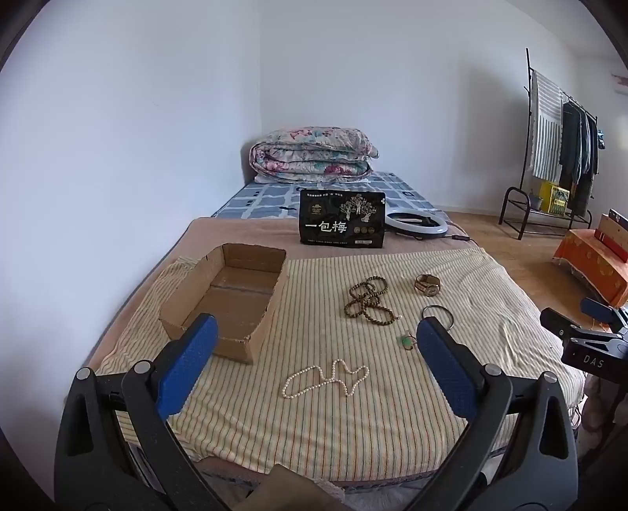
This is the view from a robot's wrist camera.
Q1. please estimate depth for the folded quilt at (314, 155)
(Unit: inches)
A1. about 51.8 in

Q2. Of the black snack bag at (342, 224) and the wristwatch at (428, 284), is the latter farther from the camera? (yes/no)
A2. no

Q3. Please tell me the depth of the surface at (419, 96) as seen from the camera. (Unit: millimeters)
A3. about 1502 mm

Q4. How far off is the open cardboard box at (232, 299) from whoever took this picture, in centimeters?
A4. about 45.2 cm

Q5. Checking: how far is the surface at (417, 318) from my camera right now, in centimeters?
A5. about 41.8 cm

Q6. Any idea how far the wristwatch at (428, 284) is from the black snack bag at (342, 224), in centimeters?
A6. about 27.9 cm

